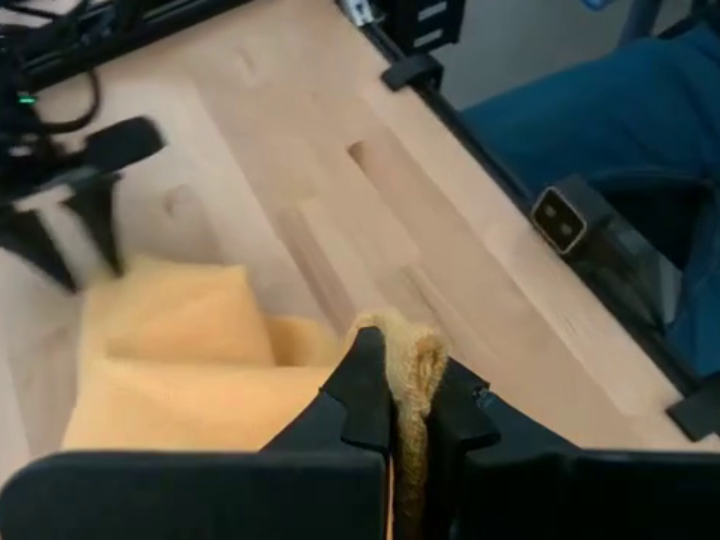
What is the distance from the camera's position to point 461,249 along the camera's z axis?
397 mm

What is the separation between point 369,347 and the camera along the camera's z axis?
0.09m

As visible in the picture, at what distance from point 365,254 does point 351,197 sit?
2.30 inches

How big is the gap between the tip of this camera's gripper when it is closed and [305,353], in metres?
0.24

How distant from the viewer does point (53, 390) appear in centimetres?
35.2

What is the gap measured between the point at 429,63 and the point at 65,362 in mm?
421

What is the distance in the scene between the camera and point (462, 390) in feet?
0.24

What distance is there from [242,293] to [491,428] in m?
0.30

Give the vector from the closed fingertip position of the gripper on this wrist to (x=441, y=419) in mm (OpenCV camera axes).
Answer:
(5, 1, -41)

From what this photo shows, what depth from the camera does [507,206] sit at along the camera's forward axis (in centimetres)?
41.7

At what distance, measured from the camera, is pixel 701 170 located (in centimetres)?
63.0

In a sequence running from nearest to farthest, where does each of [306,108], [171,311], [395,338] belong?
[395,338], [171,311], [306,108]

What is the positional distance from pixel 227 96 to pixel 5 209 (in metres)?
0.24

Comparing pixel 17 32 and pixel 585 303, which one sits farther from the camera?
pixel 17 32

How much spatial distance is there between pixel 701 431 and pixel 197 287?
1.158 ft

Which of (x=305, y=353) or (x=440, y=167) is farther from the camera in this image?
(x=440, y=167)

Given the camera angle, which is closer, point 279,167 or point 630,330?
point 630,330

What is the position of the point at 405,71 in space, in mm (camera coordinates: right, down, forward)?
(44, -195, 479)

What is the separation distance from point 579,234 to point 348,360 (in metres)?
0.31

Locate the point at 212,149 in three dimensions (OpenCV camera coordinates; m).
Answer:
(-0.140, -0.114, 0.456)

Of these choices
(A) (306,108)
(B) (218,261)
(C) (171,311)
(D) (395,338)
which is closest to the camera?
(D) (395,338)

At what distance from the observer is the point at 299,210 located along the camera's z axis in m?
0.42

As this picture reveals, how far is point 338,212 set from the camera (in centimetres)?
41.8

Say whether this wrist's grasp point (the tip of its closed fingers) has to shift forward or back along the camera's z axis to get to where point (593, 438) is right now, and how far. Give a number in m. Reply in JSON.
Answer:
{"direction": "forward", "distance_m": 0.218}

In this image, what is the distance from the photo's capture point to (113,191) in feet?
1.15

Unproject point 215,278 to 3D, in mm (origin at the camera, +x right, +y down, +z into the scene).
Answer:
(-104, 6, 346)

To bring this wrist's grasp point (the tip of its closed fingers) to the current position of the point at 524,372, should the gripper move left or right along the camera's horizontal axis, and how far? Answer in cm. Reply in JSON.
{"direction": "right", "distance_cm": 11.1}
